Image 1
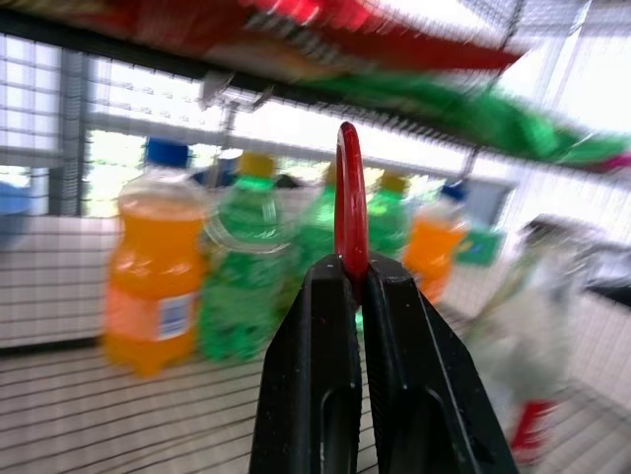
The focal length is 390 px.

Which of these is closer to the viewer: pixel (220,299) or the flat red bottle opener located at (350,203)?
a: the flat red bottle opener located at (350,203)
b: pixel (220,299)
a: the flat red bottle opener located at (350,203)
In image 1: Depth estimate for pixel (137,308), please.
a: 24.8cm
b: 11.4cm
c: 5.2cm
a: 24.8cm
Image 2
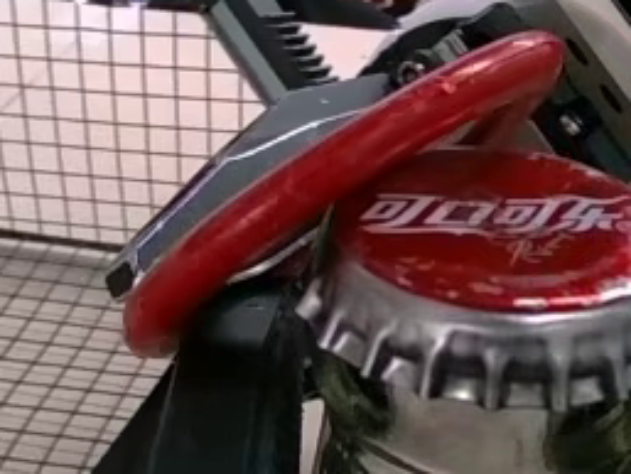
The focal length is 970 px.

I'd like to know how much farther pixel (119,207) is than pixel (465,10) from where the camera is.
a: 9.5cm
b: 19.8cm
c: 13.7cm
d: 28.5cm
d: 28.5cm
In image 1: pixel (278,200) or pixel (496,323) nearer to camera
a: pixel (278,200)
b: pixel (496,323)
b: pixel (496,323)
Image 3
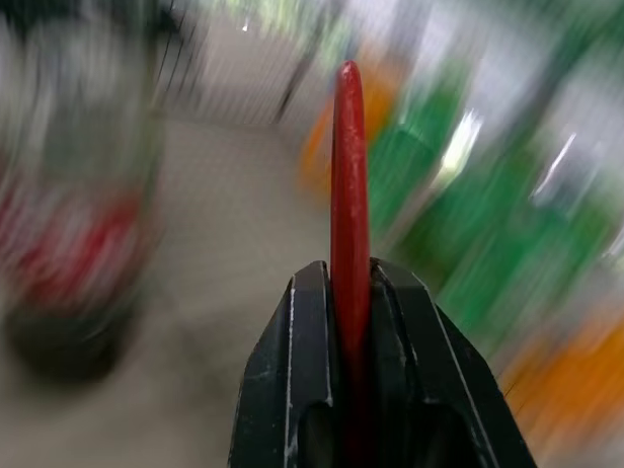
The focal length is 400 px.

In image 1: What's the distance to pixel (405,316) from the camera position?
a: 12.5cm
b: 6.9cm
b: 6.9cm
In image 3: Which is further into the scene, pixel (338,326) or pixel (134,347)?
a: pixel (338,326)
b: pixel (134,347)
b: pixel (134,347)
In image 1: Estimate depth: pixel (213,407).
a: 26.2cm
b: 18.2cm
a: 26.2cm
